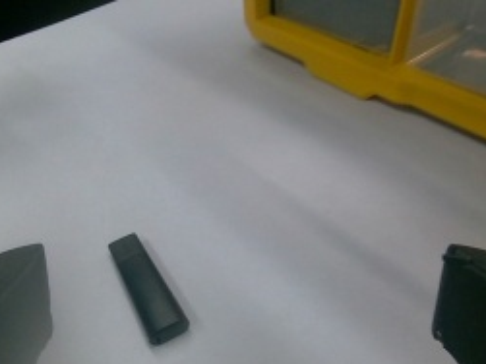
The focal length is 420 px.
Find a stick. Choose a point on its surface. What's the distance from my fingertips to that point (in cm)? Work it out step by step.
Where the fingertips would meet: pixel (235, 256), depth ≈ 11.2 cm
Stick: pixel (148, 289), depth ≈ 19.1 cm
Forward = object depth - fingertip depth = 19.1 - 11.2 = 7.9 cm
Right of the fingertips ≈ -3.4 cm
Down from the fingertips ≈ 2.0 cm
Total distance = sqrt(forward^2 + right^2 + down^2) = sqrt(7.9^2 + (-3.4)^2 + 2.0^2) = 8.8 cm
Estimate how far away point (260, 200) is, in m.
0.229
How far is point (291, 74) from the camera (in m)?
0.311
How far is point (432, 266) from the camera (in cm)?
18.6
